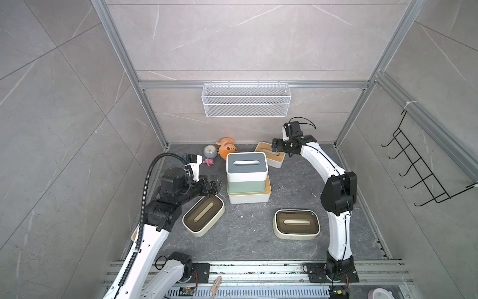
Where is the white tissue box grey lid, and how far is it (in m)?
(247, 166), 0.799 m
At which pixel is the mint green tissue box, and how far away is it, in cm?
(234, 187), 86.0 cm
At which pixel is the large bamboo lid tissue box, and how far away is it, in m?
(251, 197), 0.913 m
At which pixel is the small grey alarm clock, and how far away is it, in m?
(210, 151), 1.133 m
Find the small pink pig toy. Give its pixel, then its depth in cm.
(209, 162), 110.1 cm
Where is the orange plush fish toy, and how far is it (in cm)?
(226, 146), 108.2 cm
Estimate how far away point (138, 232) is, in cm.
44.6
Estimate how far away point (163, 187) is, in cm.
49.7
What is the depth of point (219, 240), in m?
0.840
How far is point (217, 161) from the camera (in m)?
1.109
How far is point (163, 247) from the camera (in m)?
0.820
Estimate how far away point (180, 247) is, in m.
0.817
